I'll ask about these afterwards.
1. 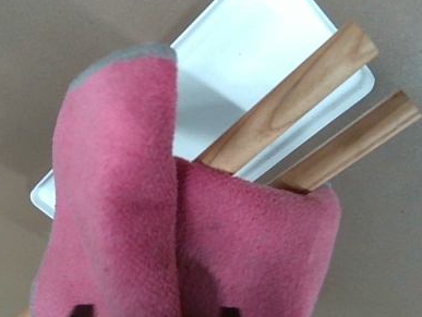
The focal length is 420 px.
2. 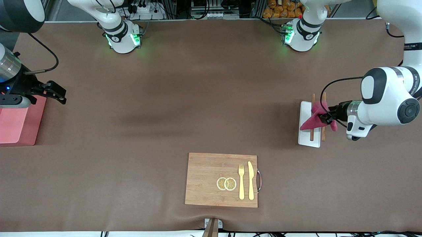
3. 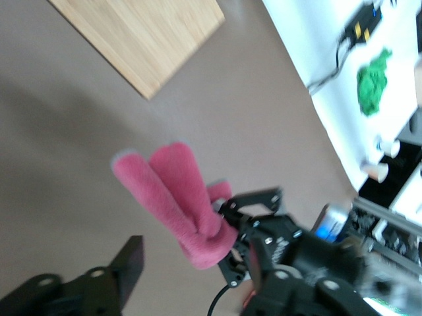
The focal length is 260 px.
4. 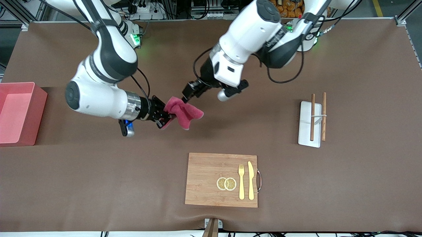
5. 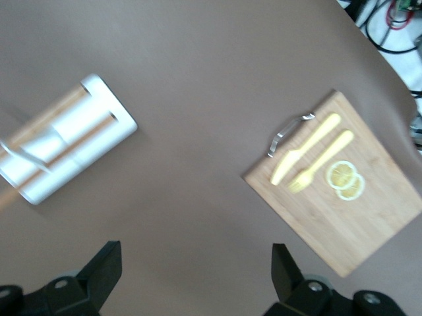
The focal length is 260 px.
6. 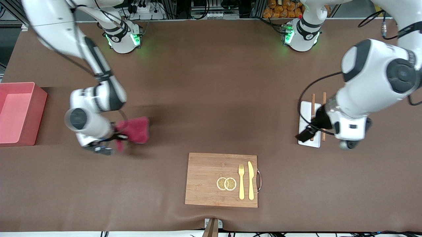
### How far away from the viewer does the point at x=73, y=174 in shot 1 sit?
14.6 centimeters

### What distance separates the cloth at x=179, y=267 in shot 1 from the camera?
15.1 centimeters

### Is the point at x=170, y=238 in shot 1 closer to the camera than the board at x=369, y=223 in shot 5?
yes

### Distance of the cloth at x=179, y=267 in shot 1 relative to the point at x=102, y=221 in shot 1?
3.5 centimeters

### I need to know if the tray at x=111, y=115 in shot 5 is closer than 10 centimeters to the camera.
no

